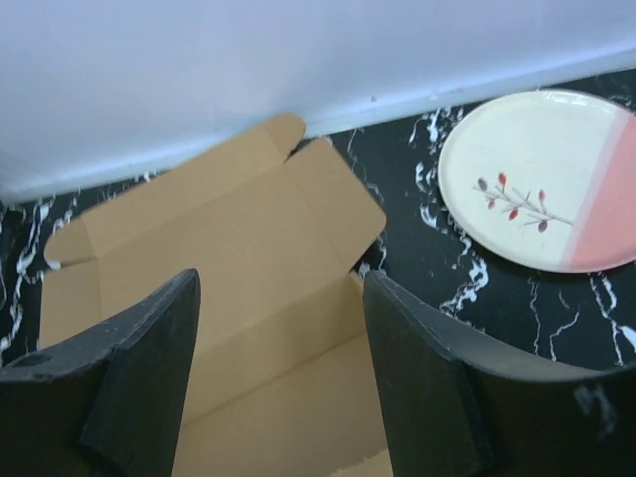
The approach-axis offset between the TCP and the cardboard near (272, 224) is 204 mm.
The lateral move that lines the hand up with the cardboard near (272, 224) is 10 mm to the left.
